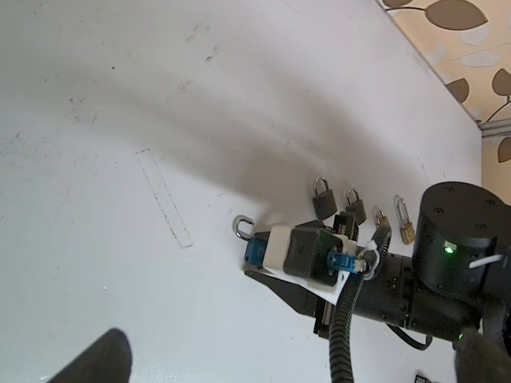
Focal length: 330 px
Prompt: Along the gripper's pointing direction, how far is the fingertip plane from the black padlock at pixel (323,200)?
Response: roughly 11.3 inches

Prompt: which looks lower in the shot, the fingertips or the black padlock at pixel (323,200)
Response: the fingertips

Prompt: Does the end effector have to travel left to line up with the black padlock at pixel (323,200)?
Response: no

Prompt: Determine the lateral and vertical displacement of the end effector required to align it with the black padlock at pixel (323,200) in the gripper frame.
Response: right: 1.6 inches, then down: 5.5 inches

